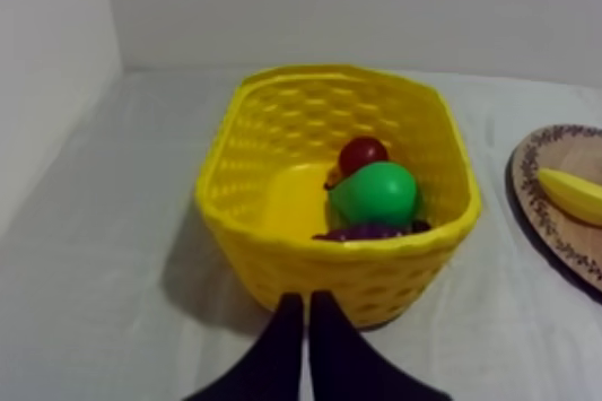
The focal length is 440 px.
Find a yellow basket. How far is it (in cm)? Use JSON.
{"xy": [368, 276], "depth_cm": 24.5}
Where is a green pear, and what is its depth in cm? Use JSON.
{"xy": [371, 193], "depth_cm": 33.9}
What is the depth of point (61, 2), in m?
0.46
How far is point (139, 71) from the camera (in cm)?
66.0
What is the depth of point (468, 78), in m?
0.61
